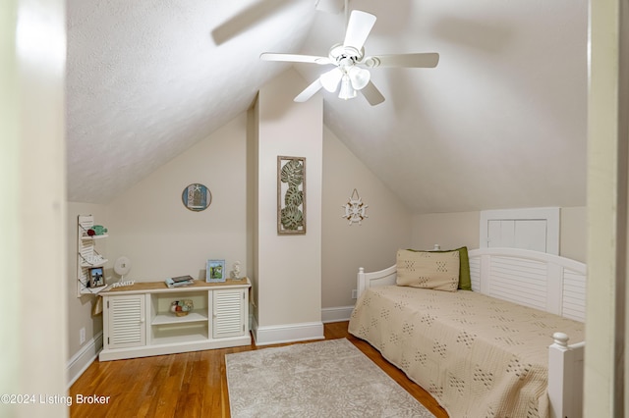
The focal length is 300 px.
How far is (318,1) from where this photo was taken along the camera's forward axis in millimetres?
2080

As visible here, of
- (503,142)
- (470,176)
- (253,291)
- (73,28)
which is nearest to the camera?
(73,28)

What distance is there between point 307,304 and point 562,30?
9.19ft

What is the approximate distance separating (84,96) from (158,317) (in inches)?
88.5

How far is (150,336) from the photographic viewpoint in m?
2.73

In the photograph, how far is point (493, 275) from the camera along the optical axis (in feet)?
9.29

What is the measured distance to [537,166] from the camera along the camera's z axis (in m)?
2.21

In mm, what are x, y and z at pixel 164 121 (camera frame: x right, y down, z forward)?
(-1078, -633, 2178)

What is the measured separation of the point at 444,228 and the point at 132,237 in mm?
3394

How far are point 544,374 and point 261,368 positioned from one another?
1.90 metres

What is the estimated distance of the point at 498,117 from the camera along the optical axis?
208cm

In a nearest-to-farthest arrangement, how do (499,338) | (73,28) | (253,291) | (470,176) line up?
(73,28) → (499,338) → (470,176) → (253,291)

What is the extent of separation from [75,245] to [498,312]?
327 centimetres

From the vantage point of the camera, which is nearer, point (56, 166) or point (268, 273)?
point (56, 166)

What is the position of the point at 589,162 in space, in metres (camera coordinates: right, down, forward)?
(0.41, -0.07, 0.45)

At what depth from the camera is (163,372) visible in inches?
94.9

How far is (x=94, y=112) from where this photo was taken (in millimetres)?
1510

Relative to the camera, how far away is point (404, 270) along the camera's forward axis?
10.4 feet

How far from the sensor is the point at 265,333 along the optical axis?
116 inches

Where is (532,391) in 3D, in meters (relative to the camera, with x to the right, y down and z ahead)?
(1.07, 0.90, 1.49)

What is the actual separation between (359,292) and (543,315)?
1563 mm

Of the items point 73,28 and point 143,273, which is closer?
point 73,28

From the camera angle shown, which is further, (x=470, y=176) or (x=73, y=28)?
(x=470, y=176)
